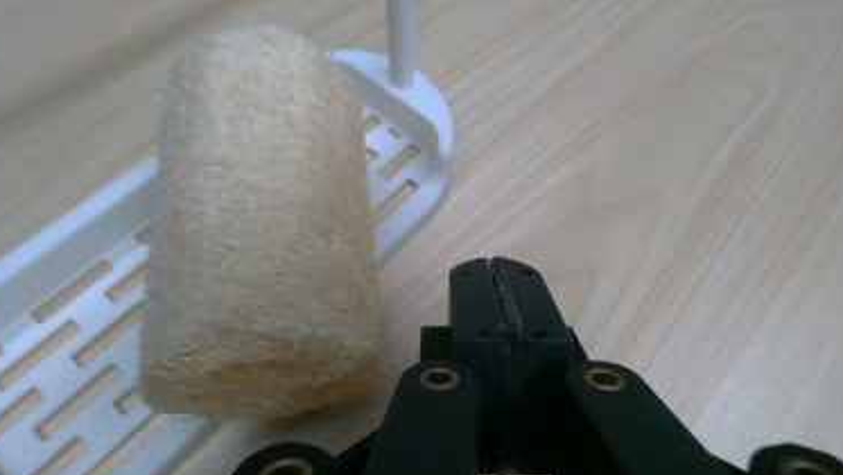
Along its longest axis, how long is the pale beige loofah roll near (256,225)? Answer: 8.8 cm
How far does the white slotted tray near (46,338) sit from the pale beige loofah roll near (256,225)? Answer: 8.1 cm
I'd like to know the width of the pale beige loofah roll near (256,225). Answer: 4.4 cm
